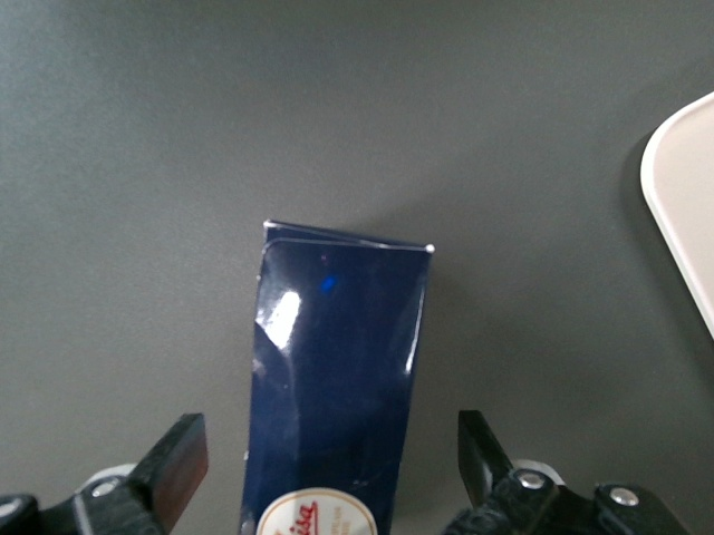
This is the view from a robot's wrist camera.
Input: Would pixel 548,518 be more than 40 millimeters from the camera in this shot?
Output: Yes.
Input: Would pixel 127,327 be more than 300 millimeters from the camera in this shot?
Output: No.
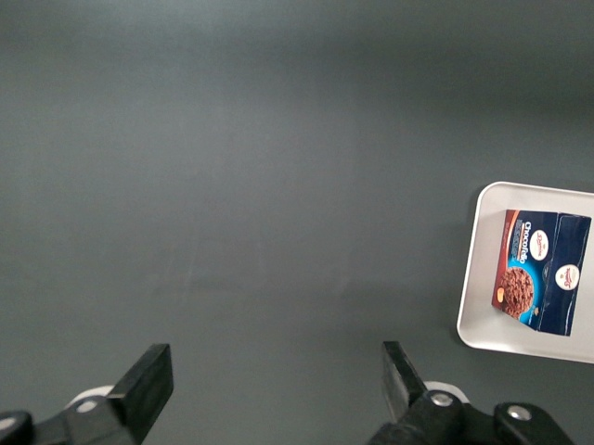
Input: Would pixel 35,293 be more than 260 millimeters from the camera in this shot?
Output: Yes.
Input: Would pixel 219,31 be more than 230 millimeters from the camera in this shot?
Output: Yes.
